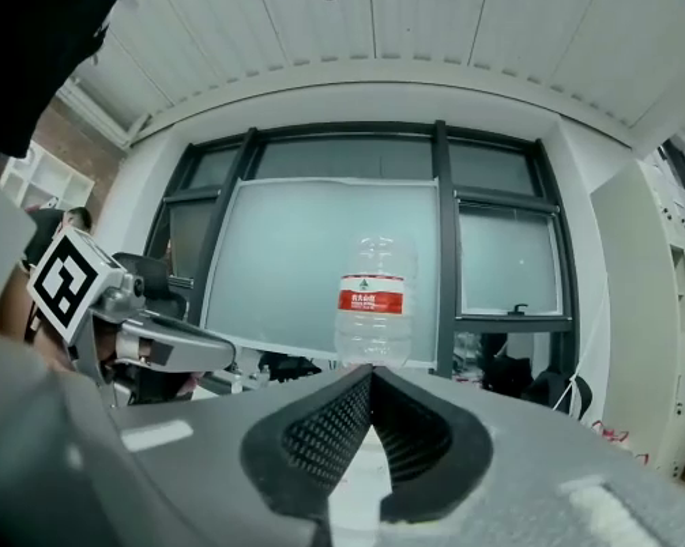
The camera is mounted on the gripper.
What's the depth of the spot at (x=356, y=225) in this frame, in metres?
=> approximately 1.288 m
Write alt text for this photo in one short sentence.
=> A wide-angle view from a robot gripper shows a clear plastic bottle with a red and white label in front of dark-framed windows.
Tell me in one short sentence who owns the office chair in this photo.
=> The photo doesn't show who owns the chair, so I can't tell.
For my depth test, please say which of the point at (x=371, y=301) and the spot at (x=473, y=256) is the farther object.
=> the spot at (x=473, y=256)
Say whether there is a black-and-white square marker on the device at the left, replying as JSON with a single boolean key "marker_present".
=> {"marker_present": true}
